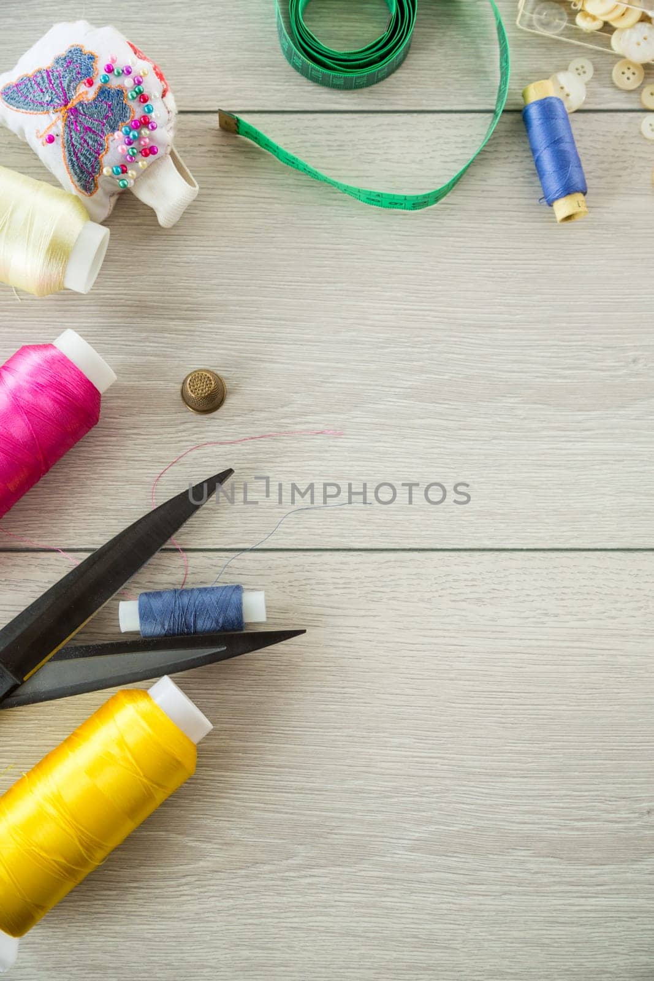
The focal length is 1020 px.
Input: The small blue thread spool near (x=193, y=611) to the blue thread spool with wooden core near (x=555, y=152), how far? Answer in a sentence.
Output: The segment joining the small blue thread spool near (x=193, y=611) and the blue thread spool with wooden core near (x=555, y=152) has a length of 23.7cm.
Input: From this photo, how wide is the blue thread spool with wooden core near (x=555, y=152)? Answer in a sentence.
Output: The physical width of the blue thread spool with wooden core near (x=555, y=152) comes out to 1.8cm.
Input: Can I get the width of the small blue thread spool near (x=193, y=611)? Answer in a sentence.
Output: The true width of the small blue thread spool near (x=193, y=611) is 1.7cm.
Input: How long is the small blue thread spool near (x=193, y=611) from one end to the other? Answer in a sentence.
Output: At full length, the small blue thread spool near (x=193, y=611) measures close to 5.7cm.
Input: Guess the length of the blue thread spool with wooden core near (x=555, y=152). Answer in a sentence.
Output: The longest side of the blue thread spool with wooden core near (x=555, y=152) is approximately 5.9cm.
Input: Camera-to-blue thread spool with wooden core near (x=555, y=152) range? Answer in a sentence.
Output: Measured from the camera, the blue thread spool with wooden core near (x=555, y=152) is 41.7cm away.
